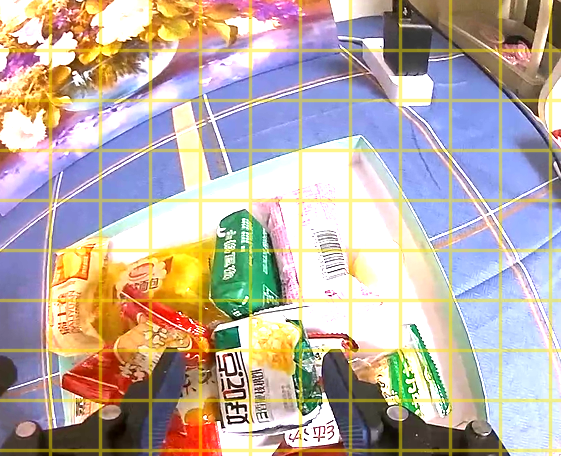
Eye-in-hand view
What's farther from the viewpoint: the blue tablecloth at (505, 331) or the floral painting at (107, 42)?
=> the floral painting
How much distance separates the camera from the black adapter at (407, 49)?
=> ~24.6 cm
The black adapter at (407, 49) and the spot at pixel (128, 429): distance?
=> ~34.4 cm
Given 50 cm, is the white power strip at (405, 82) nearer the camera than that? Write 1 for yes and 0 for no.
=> 1
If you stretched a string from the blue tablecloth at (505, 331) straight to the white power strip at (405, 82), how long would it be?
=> ~25.1 cm
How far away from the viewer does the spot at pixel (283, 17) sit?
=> ~31.2 cm
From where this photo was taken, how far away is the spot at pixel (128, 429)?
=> ~5.9 cm
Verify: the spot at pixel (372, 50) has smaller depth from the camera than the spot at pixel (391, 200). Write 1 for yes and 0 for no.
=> 0
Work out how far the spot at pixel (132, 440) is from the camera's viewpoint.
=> ~5.6 cm
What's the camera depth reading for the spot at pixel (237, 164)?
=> ~28.4 cm
